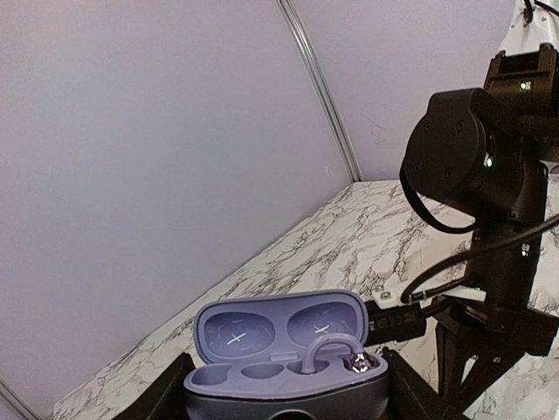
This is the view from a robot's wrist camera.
I'd like the distance from the camera to the spot at column 127, row 141. Answer: 57.1cm
Tell me if the spot at column 315, row 115 is nearer to the camera than 200cm. Answer: yes
Estimate the distance from the camera to the case at column 279, row 337. Answer: 10.1cm
Where along the depth axis is the spot at column 283, row 351, counting from the camera? Answer: 9.9cm
please estimate depth for the spot at column 513, row 214 Answer: 15.1cm
If I'm looking through this camera, how far away is the spot at column 386, row 176? Answer: 93.9cm
Tell me the distance between the camera and the spot at column 464, row 318. Answer: 17.5cm
